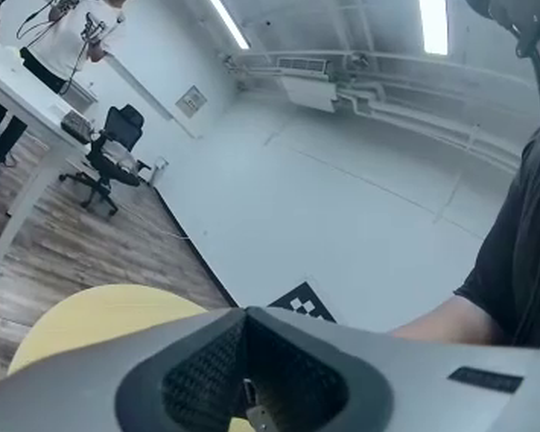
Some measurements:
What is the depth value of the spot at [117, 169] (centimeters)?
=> 200
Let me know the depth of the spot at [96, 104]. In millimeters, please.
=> 3177
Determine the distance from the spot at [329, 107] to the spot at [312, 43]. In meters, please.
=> 1.06
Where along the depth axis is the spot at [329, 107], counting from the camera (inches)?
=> 122
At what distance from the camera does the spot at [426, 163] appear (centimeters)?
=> 246
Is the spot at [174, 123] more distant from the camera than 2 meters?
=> yes
